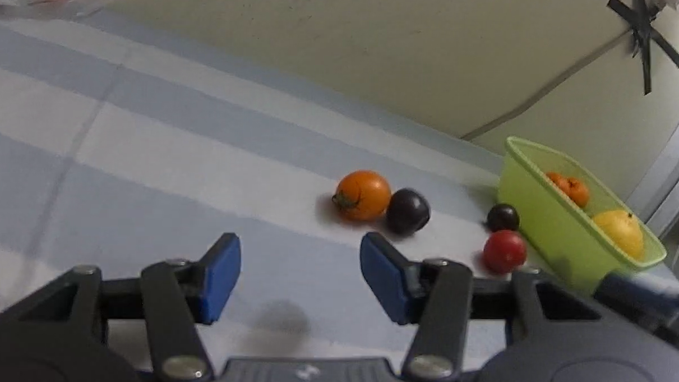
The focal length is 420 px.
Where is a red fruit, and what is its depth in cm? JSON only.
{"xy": [503, 251], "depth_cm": 23.5}
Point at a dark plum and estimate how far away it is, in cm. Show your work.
Location: (408, 212)
Edge pixels: (399, 236), (416, 191)
Size in the image = √((416 − 399)² + (236 − 191)²) = 48 px
True size ≈ 2.8 cm
Distance = focal length × true size ÷ size in the image = 420 × 2.8 ÷ 48 = 24.5 cm
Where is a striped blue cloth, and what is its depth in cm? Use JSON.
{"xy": [17, 119], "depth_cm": 17.9}
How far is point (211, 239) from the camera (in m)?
0.178
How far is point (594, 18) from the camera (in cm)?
41.2
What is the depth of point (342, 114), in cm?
37.4
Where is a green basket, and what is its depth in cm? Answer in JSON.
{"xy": [561, 231], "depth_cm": 27.0}
